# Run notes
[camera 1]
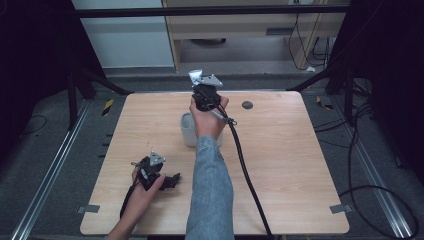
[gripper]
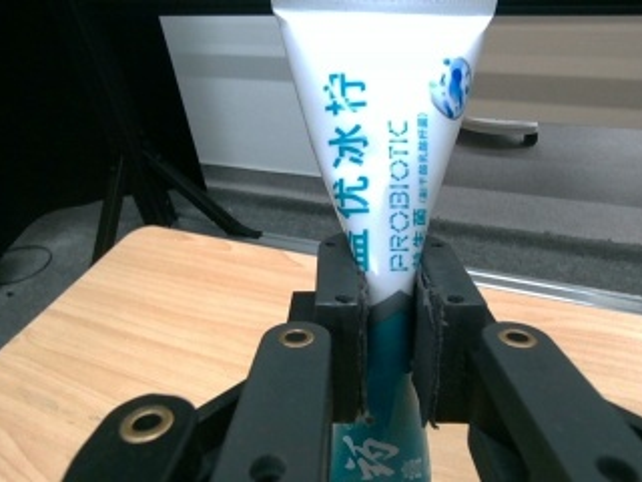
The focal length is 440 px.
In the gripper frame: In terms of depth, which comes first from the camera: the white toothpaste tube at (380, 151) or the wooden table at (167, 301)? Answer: white toothpaste tube
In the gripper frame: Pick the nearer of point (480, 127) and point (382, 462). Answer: point (382, 462)
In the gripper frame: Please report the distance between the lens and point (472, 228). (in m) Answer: 1.312
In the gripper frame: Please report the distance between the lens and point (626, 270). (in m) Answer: 1.112
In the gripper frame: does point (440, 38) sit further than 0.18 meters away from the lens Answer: No
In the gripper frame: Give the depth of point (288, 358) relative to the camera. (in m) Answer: 0.066
